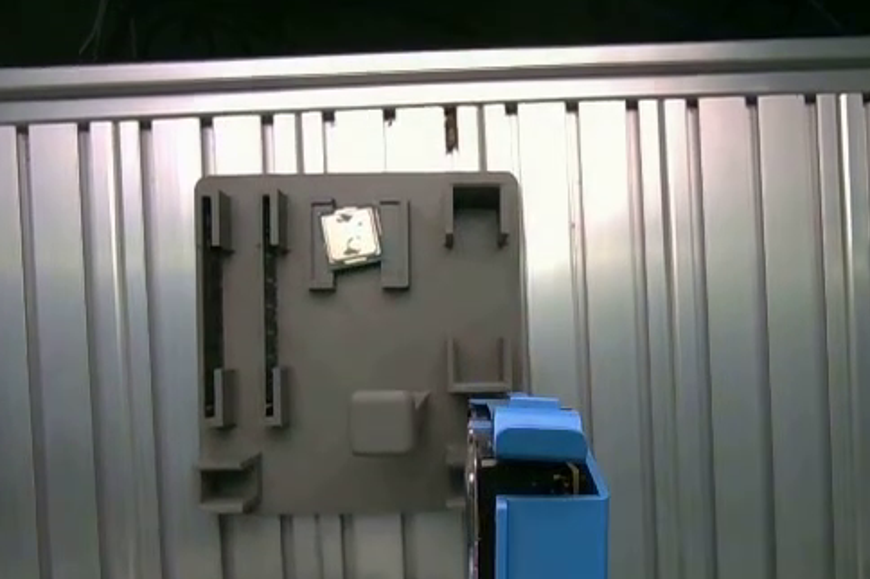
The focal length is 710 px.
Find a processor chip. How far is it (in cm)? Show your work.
Location: (351, 231)
Endpoints: (348, 206), (355, 265)
Apparent span = sqrt((355 - 348)^2 + (265 - 206)^2) = 59 px
Physical span ≈ 3.7 cm
Distance = focal length * physical span / apparent span = 710 * 3.7 / 59 = 44.5 cm
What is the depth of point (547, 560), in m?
0.12
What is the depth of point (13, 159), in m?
0.46
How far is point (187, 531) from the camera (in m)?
0.46
